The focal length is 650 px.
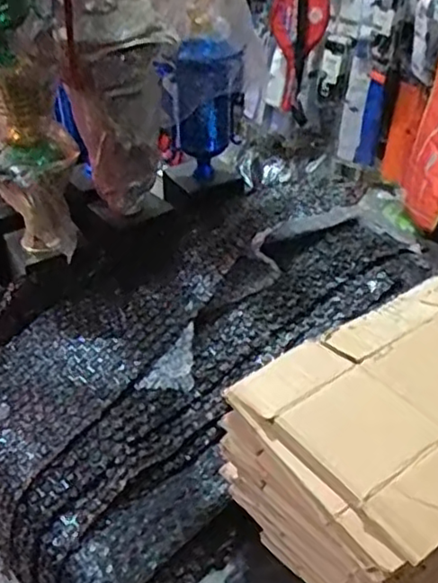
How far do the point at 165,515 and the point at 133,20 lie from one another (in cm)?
45.8

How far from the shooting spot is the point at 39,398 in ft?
1.949

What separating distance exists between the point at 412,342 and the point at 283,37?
7.003ft

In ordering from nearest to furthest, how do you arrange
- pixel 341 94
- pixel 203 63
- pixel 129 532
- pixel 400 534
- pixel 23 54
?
pixel 400 534 → pixel 129 532 → pixel 23 54 → pixel 203 63 → pixel 341 94

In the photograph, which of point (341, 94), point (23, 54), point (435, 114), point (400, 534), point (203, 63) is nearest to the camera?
point (400, 534)

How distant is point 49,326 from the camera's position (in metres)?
0.652

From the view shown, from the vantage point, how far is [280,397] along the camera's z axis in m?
0.428

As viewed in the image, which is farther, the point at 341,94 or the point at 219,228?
the point at 341,94

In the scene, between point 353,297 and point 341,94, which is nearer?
point 353,297

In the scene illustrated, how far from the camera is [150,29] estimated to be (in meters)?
0.625

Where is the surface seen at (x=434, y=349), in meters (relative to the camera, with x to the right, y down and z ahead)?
(0.148, 0.041, 0.452)

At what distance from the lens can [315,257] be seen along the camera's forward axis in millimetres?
679

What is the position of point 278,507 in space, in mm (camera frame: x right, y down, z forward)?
(39, 143, 426)

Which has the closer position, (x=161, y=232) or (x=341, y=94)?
(x=161, y=232)

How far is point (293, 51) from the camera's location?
2.365m

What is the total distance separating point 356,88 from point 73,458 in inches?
81.32

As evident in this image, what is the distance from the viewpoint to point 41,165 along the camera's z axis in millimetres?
618

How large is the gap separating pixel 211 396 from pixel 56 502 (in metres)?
0.160

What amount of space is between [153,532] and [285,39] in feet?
7.177

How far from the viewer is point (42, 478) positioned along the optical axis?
537mm

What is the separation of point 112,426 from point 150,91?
0.329 metres

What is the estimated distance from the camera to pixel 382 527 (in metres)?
0.357

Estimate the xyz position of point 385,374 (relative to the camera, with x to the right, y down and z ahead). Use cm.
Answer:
(11.0, 5.5, 43.6)
